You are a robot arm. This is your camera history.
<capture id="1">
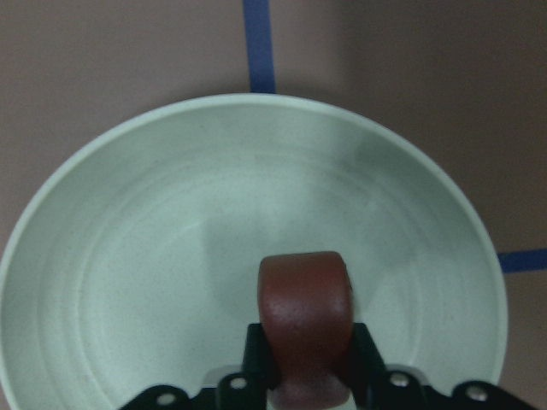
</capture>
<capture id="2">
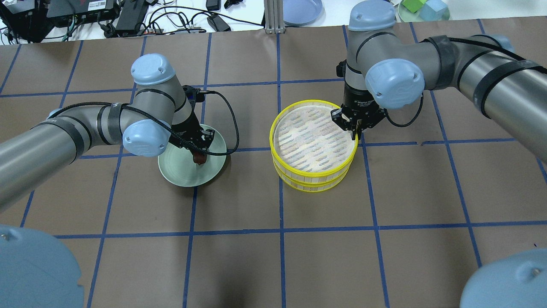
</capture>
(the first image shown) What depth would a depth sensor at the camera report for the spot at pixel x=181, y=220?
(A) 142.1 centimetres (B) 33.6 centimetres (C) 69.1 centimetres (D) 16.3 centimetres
D

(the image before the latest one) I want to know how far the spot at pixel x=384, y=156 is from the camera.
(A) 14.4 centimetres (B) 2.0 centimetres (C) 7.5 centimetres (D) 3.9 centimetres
A

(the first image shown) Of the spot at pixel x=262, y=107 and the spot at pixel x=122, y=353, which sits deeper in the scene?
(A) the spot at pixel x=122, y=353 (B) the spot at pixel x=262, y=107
A

